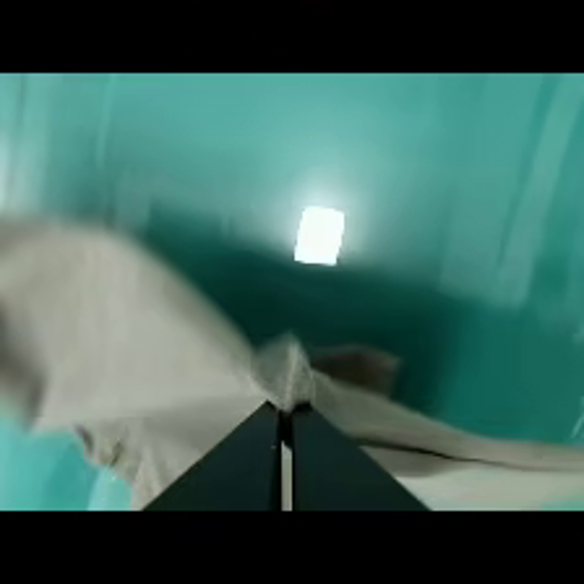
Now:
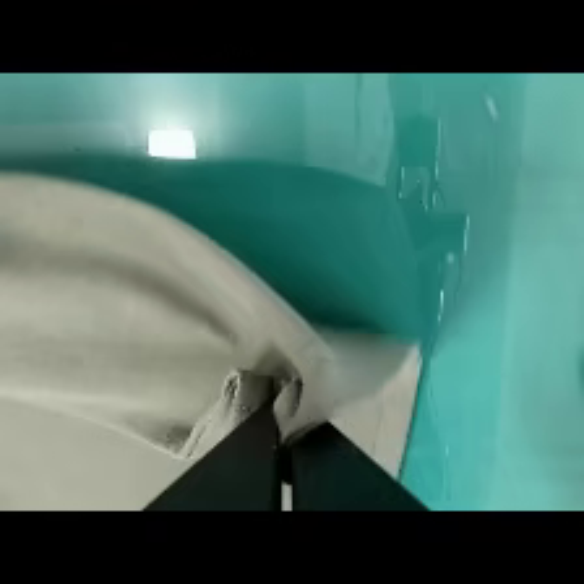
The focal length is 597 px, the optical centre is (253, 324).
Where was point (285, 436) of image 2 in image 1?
on the gripper
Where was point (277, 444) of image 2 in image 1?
on the gripper
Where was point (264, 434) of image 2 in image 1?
on the gripper
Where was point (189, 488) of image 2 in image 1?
on the gripper
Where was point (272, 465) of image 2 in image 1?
on the gripper
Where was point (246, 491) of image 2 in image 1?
on the gripper
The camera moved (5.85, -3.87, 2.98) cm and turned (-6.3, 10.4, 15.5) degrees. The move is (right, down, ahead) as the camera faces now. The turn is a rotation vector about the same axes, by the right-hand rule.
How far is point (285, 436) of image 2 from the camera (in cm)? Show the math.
Match in image 1: it moves with the camera, so can't triangulate
Depth by eye ≈ 14.1 cm
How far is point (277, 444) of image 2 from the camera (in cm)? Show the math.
Match in image 1: it moves with the camera, so can't triangulate
Depth by eye ≈ 13.4 cm
